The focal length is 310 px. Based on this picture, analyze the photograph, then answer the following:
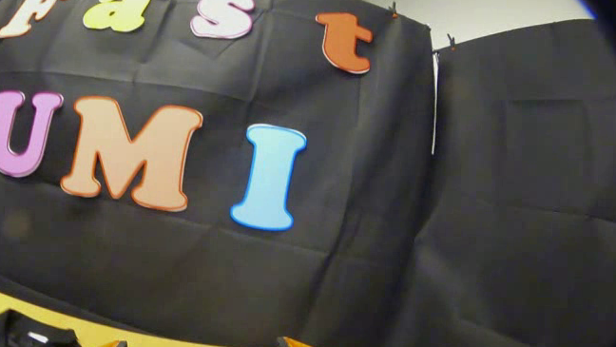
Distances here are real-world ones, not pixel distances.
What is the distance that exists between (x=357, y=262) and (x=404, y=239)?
6.62 inches

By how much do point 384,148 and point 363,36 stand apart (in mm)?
451

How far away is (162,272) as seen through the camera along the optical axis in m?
0.687

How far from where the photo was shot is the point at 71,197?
66.1 cm

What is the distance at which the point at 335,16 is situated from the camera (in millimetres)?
976

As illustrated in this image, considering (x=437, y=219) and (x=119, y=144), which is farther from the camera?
(x=437, y=219)

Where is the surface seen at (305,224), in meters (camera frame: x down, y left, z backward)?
(0.145, 0.004, -0.795)

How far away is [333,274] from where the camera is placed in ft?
2.591

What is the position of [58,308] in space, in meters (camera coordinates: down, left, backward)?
(0.413, 0.667, -0.580)

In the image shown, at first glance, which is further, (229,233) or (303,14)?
(303,14)

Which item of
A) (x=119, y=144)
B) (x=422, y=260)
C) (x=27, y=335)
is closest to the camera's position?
(x=27, y=335)

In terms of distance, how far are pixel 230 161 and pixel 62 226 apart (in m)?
0.509

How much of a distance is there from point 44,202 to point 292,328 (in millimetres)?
800

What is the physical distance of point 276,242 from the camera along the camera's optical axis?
768 millimetres

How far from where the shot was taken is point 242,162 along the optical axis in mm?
790

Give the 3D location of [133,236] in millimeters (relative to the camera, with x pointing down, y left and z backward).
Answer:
(173, 435, -687)

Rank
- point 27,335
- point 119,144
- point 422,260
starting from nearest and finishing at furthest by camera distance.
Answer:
point 27,335, point 119,144, point 422,260

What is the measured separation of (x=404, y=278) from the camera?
33.77 inches

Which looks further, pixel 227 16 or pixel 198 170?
pixel 227 16

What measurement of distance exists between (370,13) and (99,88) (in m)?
0.973

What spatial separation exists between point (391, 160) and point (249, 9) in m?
0.680

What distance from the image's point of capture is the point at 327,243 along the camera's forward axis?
0.800 m

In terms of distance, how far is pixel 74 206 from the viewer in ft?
2.162
